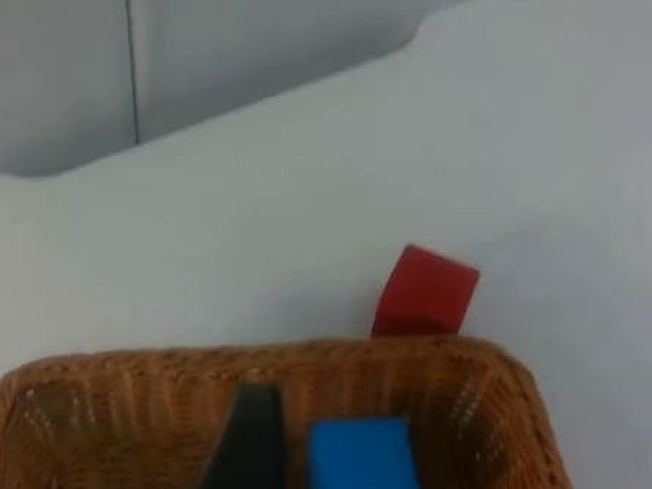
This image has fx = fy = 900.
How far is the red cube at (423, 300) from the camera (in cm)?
51.3
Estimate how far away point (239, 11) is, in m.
0.701
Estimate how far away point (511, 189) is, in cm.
67.7
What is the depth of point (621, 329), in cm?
59.1
